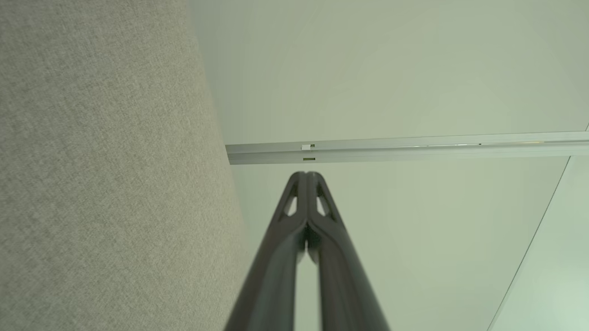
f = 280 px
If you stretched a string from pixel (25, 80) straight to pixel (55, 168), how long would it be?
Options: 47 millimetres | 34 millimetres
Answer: 47 millimetres
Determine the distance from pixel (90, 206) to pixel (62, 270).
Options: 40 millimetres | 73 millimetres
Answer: 40 millimetres
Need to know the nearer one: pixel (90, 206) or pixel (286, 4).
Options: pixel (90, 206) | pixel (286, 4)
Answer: pixel (90, 206)
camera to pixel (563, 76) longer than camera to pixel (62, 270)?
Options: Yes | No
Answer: Yes
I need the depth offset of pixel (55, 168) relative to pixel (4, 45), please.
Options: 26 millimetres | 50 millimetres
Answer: 26 millimetres
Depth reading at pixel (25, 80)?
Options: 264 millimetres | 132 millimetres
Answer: 132 millimetres
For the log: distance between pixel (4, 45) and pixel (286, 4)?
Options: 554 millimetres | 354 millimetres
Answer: 554 millimetres
